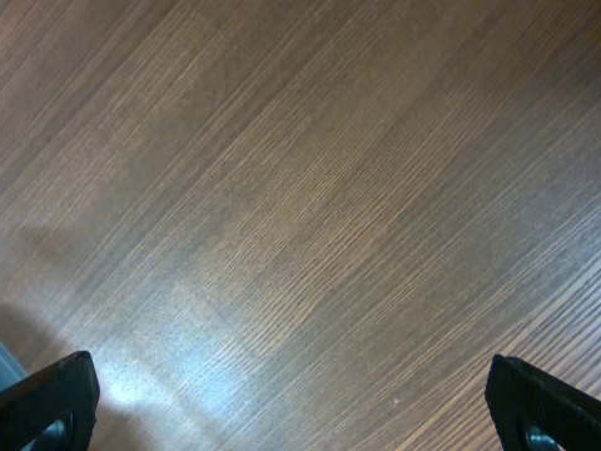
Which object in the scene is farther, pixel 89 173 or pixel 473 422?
pixel 89 173

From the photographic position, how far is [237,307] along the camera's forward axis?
1.088ft

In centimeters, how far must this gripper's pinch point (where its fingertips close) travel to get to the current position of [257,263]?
23.5

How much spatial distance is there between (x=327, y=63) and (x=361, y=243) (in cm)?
14.2

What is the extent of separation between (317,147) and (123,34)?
194 millimetres

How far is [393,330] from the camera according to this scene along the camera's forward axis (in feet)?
1.019

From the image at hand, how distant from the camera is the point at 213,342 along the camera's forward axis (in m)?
0.336

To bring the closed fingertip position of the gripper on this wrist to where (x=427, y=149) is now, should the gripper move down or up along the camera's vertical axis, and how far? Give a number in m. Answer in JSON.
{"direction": "up", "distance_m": 0.091}

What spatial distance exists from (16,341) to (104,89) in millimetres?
241

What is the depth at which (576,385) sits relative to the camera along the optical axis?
290 mm

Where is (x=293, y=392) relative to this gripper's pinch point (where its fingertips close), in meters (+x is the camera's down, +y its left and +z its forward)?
(0.100, 0.006, 0.231)

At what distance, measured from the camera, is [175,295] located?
13.40 inches

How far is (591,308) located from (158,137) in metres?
0.356

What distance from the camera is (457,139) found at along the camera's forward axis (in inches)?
11.74

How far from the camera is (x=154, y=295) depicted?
34.4cm

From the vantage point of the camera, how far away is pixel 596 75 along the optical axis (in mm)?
281

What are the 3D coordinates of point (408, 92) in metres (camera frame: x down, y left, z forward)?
(-0.100, -0.081, 0.303)

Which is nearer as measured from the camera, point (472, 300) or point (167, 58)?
point (472, 300)

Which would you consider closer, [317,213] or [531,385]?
[531,385]

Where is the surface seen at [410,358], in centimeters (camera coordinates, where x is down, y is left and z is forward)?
(10.2, -8.4, 30.9)

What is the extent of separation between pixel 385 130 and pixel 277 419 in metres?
0.244

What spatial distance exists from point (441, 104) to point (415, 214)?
0.275 feet

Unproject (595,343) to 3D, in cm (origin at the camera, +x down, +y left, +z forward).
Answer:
(8.4, -21.1, 28.7)

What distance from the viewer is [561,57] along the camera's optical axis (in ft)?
0.933

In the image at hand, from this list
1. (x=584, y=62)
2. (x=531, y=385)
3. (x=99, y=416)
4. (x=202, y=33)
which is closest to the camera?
(x=531, y=385)

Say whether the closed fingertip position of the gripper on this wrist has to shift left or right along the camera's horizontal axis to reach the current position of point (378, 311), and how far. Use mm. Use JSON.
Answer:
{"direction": "right", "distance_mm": 60}

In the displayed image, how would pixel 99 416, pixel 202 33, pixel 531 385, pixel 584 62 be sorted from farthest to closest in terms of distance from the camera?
pixel 99 416, pixel 202 33, pixel 584 62, pixel 531 385
